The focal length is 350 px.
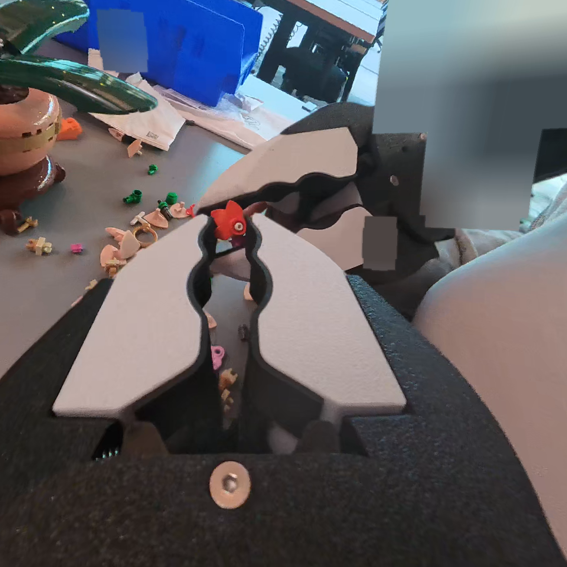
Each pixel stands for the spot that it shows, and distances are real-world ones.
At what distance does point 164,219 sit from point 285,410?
21.7cm

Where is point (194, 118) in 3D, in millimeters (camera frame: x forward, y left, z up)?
(382, 106, 196)

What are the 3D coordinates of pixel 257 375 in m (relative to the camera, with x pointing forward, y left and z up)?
(0.077, 0.006, -0.019)

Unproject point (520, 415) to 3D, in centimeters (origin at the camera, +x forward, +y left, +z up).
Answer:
(17.7, -10.0, -5.5)

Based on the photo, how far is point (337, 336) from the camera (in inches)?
3.20

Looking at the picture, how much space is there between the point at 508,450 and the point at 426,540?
0.02 meters

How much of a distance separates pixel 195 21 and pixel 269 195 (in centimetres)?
33.9

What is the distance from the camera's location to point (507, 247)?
0.741 feet

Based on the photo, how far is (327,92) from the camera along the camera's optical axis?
1875 millimetres

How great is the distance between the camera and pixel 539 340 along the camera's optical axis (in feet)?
0.60

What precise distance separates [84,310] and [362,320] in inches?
2.60

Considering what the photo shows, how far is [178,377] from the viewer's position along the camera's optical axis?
6.9cm

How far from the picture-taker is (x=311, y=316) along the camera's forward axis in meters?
0.09

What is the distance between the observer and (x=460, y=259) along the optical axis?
27.0 centimetres

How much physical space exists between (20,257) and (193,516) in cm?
20.2

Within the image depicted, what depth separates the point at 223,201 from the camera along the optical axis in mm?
135

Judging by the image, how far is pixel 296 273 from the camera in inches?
3.84
